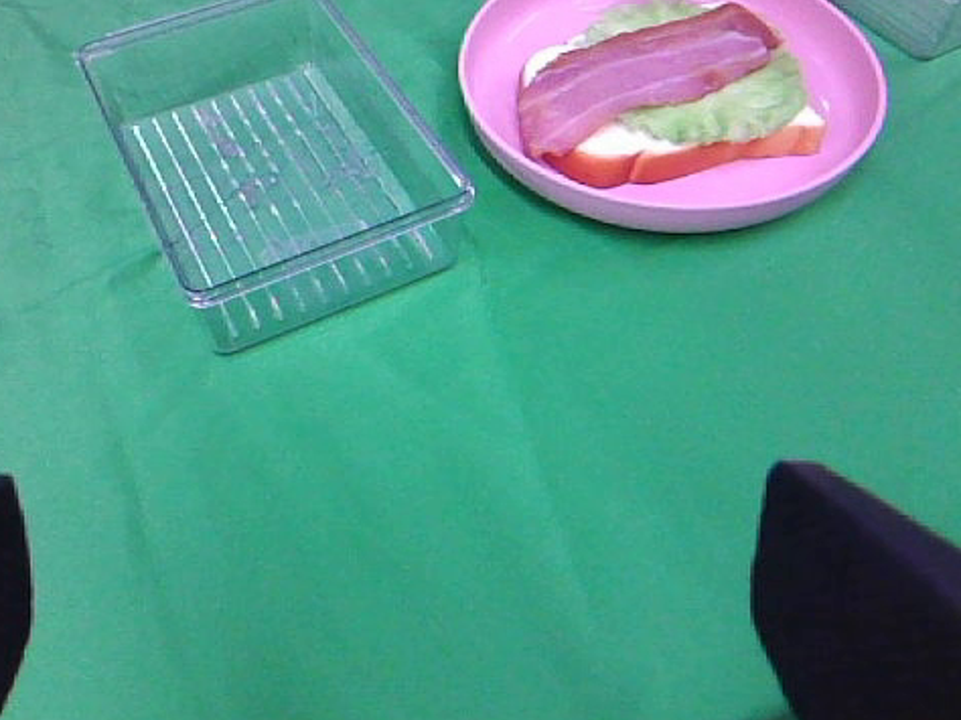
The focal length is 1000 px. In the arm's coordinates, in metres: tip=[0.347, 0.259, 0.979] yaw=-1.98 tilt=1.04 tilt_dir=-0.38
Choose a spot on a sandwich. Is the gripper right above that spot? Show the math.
Sandwich: pixel (674, 88)
Spot straight below the gripper: below the image
Gap right in the image: about 0.137 m
Gap up in the image: about 0.336 m
Image right, in the arm's axes = (cos(yaw), sin(yaw)) = (cos(-1.98), sin(-1.98)) = (-0.398, -0.917)
Image up, in the arm's axes = (-sin(yaw), cos(yaw)) = (0.917, -0.398)
Move = gap right * image right + gap up * image up = 0.137 * (-0.398, -0.917) + 0.336 * (0.917, -0.398) = (0.254, -0.259) m
Goal = tip + move = (0.347, 0.259) + (0.254, -0.259) = (0.601, 0.000) m
Length of the move = sqrt(0.254^2 + (-0.259)^2) = 0.363 m
Lined up (within 0.02 m)? 0.363 >= 0.02, so no
